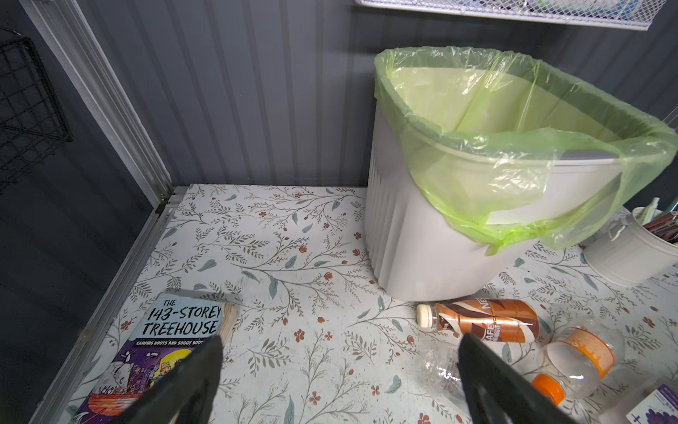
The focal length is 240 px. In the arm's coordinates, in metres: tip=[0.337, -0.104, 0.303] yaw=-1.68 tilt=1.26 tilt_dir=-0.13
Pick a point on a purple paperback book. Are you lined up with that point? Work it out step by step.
Purple paperback book: at (176, 330)
Going straight down, the gripper lands: below the image
Error right in the image ≈ -0.216 m
Error up in the image ≈ 0.103 m
Image right, in the arm's axes = (cos(yaw), sin(yaw)) = (cos(-1.68), sin(-1.68)) = (-0.109, -0.994)
Image up, in the arm's axes = (-sin(yaw), cos(yaw)) = (0.994, -0.109)
Move = error right × image right + error up × image up = -0.216 × (-0.109, -0.994) + 0.103 × (0.994, -0.109) = (0.126, 0.203) m
Goal = tip + move = (0.337, -0.104) + (0.126, 0.203) = (0.463, 0.099) m
Distance to move = √(0.126² + 0.203²) = 0.239 m
Lined up (within 0.02 m)? 0.239 ≥ 0.02, so no
